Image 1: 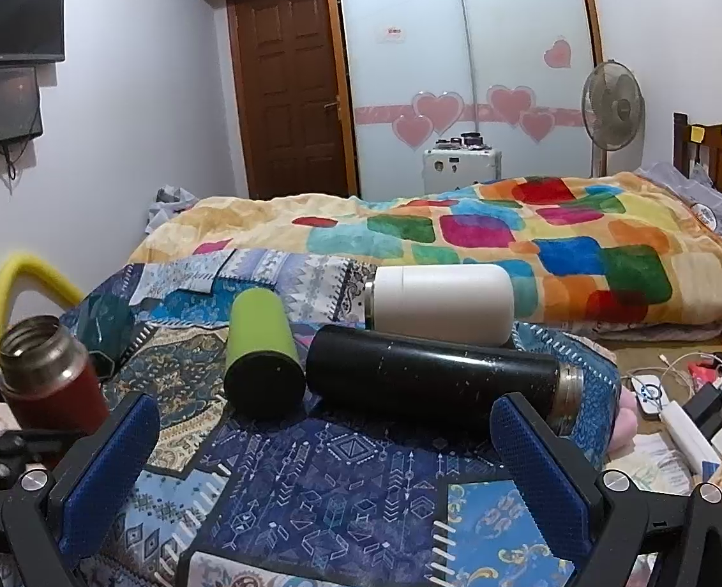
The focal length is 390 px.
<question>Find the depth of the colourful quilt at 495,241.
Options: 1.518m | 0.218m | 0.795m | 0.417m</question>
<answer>0.795m</answer>
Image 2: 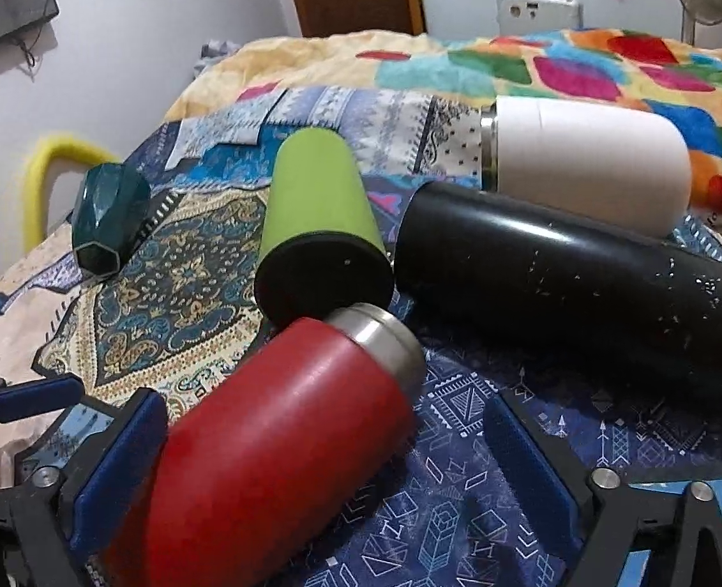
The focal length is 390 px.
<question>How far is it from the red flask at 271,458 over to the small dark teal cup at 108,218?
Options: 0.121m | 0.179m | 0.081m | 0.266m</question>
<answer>0.266m</answer>
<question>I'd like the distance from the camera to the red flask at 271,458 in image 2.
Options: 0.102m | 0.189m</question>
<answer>0.102m</answer>
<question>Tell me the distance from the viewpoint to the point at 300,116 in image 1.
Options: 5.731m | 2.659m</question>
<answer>2.659m</answer>
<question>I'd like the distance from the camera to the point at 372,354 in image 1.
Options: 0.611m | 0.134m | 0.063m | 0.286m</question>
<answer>0.286m</answer>
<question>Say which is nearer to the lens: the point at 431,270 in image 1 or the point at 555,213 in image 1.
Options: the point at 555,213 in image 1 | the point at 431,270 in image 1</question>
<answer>the point at 431,270 in image 1</answer>
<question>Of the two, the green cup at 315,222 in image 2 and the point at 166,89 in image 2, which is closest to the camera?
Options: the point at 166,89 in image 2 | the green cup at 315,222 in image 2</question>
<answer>the green cup at 315,222 in image 2</answer>
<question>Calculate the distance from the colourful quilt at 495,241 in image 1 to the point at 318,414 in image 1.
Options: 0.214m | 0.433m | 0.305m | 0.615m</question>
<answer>0.615m</answer>
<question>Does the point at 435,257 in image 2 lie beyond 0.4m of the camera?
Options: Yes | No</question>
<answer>No</answer>
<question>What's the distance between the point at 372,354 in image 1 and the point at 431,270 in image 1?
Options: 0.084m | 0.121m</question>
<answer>0.121m</answer>
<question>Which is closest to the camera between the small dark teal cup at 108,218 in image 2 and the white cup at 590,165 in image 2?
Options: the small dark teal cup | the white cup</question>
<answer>the white cup</answer>
